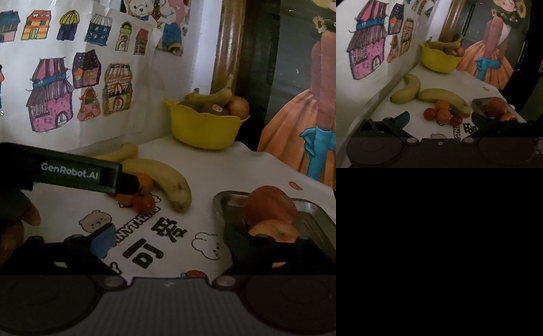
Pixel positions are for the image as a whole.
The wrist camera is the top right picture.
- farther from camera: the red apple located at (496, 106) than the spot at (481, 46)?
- no
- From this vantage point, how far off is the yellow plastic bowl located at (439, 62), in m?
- ~0.378 metres
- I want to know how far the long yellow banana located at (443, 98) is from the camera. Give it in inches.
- ~9.1 inches
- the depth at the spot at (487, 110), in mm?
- ~271 millimetres
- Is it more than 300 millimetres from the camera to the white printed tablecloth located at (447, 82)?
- yes
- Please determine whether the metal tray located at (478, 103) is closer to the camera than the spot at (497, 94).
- yes
